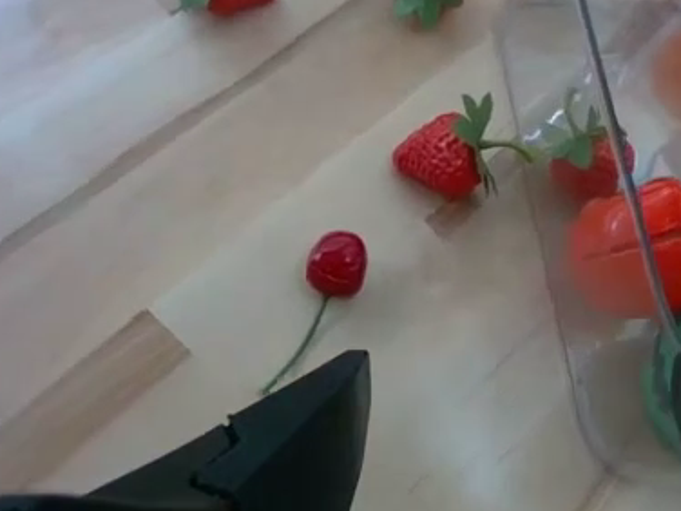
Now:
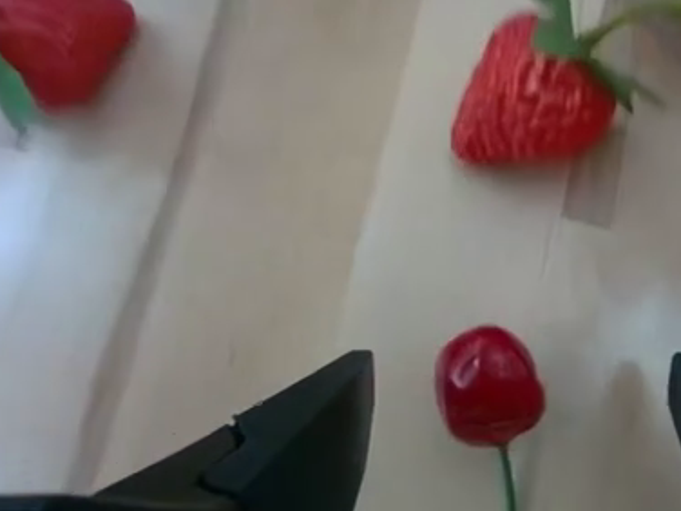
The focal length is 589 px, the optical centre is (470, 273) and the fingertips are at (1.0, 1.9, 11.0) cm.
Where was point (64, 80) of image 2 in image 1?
[225, 1]
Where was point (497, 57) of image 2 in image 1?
[436, 124]
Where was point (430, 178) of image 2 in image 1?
[372, 162]
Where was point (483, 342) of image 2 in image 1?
[349, 240]
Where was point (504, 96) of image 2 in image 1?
[428, 142]
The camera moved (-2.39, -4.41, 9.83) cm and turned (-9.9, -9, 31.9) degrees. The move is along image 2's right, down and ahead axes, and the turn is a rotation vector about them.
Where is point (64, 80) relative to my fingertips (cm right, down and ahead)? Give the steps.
Match in image 1: (225, 1)
Lens distortion: small
Corrected for the turn = (225, 1) rotated by (9.9, 9, -31.9) degrees = (178, 50)
Disparity in x = 178 - 64 = 114 px
Pixels from centre = 178 - 470 = -292 px
Depth = (focal length * move right - pixels from centre * move ahead) / disparity = (589 * (-2.39) - (-292) * 9.83) / 114 = (-1407.71 - (-2870.36)) / 114 = 1462.65 / 114 = 12.8 cm
Right of the camera: about -9.0 cm
Down from the camera: about -4.3 cm
From the fingertips = (right, down, depth) - fingertips = (-9.0, -4.3, 12.8) - (1.0, 1.9, 11.0) = (-10.0, -6.2, 1.8) cm
Between the fingers? no
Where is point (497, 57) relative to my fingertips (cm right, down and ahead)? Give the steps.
Match in image 1: (436, 124)
Lens distortion: small
Corrected for the turn = (436, 124) rotated by (9.9, 9, -31.9) degrees = (419, 34)
Disparity in x = 419 - 497 = -78 px
Pixels from centre = 419 - 470 = -51 px
Depth = (focal length * move right - pixels from centre * move ahead) / disparity = (589 * (-2.39) - (-51) * 9.83) / (-78) = (-1407.71 - (-501.33)) / (-78) = -906.38 / (-78) = 11.6 cm
Right of the camera = (x - centre x) * depth / focal length = (497 - 470) * 11.6 / 589 = 0.5 cm
Down from the camera = (y - centre y) * depth / focal length = (57 - 273) * 11.6 / 589 = -4.3 cm
From the fingertips = (right, down, depth) - fingertips = (0.5, -4.3, 11.6) - (1.0, 1.9, 11.0) = (-0.5, -6.2, 0.6) cm
Between the fingers? no
